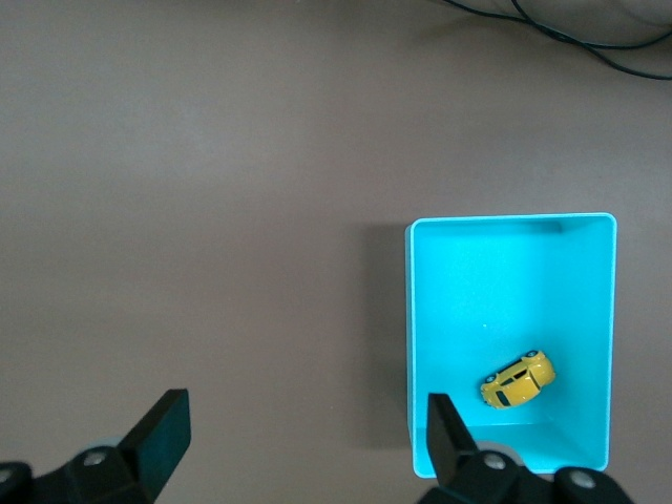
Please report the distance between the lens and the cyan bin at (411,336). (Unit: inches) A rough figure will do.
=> 20 inches
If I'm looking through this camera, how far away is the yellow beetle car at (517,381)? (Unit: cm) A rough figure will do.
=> 56 centimeters
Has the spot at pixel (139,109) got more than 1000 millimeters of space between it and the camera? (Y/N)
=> N
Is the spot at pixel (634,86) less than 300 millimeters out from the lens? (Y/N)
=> N
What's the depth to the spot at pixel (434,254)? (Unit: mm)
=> 574 millimeters
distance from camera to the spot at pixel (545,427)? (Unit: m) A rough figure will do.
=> 0.58 meters
